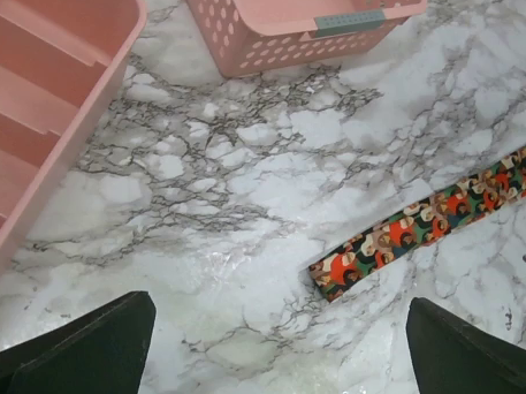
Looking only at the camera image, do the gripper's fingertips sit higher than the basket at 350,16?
No

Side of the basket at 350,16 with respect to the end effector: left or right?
Right

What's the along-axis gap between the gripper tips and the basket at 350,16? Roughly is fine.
32 centimeters

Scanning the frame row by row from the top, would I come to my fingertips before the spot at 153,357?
Yes

